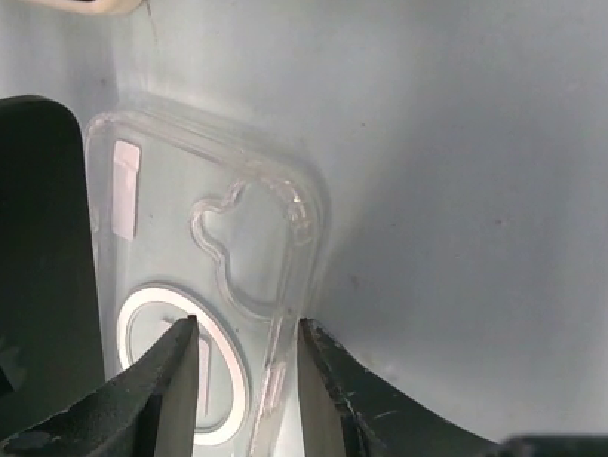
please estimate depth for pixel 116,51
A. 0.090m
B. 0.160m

B

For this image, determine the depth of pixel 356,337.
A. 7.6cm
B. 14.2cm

B

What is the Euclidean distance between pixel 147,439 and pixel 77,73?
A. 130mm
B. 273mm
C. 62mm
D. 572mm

A

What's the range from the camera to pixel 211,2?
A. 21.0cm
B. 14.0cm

B

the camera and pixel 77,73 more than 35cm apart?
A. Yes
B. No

B

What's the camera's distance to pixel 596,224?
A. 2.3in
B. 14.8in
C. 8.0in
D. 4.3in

D

